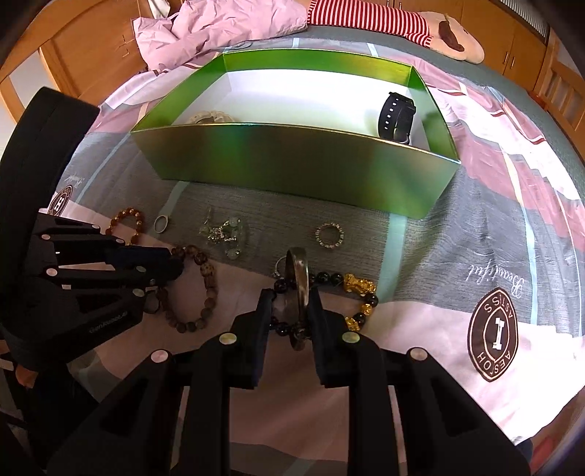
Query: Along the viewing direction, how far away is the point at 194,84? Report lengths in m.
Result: 0.217
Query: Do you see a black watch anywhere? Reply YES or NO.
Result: YES.
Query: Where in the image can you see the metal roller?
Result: Not visible.
